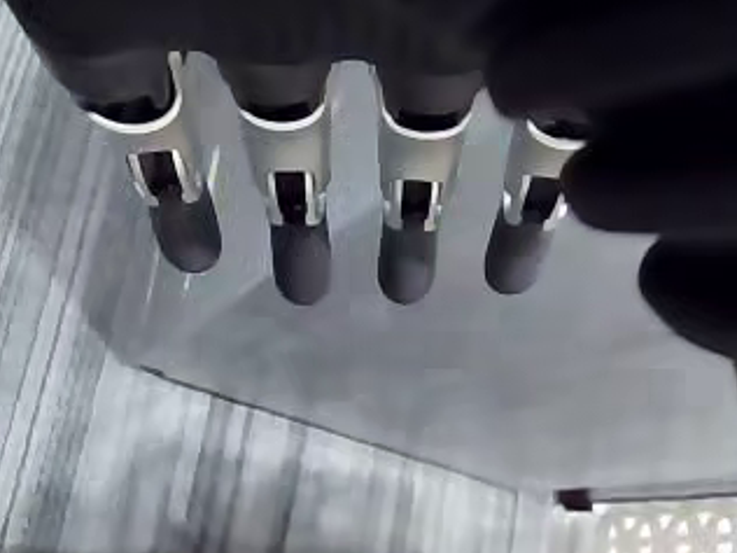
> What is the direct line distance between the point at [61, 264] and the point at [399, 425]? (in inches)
Between the point at [61, 264] and the point at [399, 425], the distance is 12.5 in.
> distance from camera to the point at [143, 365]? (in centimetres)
The distance between the lens and the point at [143, 365] is 62.9 cm.
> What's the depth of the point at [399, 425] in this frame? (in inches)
The estimated depth of the point at [399, 425] from the camera is 25.5 in.
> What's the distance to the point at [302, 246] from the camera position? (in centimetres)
The range from the camera to the point at [302, 246] is 17.1 cm.
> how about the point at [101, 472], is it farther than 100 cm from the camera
No.
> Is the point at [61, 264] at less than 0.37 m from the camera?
No.
